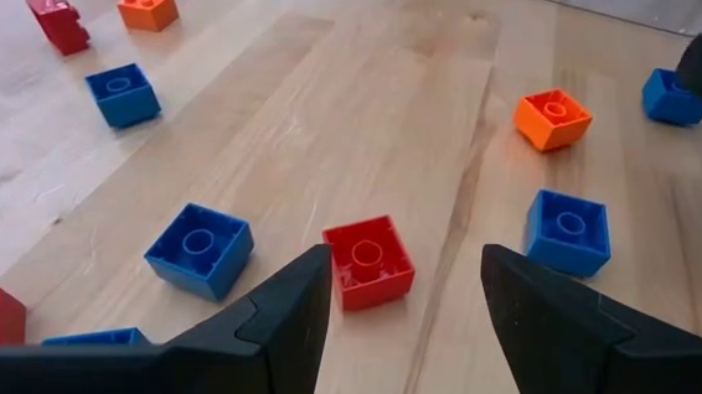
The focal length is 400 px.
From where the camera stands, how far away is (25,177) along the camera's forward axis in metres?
0.231

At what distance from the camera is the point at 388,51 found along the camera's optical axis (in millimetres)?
326

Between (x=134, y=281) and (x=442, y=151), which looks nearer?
(x=134, y=281)

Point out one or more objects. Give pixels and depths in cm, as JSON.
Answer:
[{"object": "small red block", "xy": [368, 263], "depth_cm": 18.4}]

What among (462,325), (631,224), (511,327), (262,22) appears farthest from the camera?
(262,22)

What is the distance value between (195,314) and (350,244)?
0.246ft

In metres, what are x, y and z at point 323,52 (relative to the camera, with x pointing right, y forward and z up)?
(-0.022, 0.323, 0.116)

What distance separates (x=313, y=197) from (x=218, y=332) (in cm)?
16.4

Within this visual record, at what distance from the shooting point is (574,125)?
0.778ft

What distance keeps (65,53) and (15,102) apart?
0.197 feet

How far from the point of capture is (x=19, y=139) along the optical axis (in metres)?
0.251

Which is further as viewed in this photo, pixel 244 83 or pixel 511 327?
pixel 244 83

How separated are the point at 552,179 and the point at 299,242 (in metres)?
0.154

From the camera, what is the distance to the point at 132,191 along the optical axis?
22.6 centimetres

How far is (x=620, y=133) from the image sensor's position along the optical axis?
0.872 ft

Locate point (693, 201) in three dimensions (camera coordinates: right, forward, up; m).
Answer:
(0.203, 0.227, -0.003)

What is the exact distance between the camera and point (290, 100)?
0.924 feet

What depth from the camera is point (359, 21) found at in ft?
1.176
